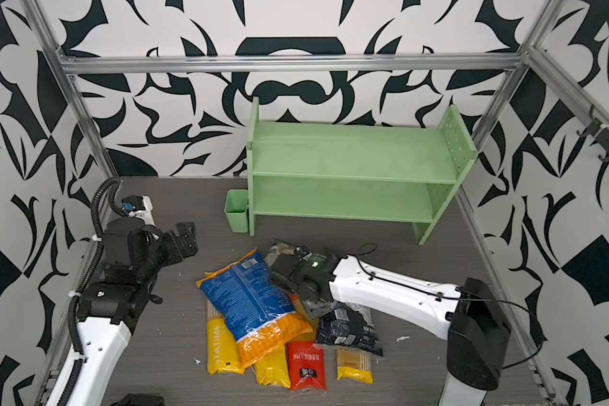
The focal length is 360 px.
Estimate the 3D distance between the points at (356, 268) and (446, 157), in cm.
52.8
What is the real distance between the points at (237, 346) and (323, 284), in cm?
35.4
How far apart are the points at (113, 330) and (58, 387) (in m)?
0.086
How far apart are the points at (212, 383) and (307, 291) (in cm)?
39.0
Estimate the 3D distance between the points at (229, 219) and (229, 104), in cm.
34.2
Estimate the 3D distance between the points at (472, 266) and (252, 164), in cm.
68.4
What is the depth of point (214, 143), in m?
1.159
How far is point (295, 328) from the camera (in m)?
0.846
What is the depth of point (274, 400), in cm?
79.6
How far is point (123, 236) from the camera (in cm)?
53.6
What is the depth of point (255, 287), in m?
0.876
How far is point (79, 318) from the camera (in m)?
0.499
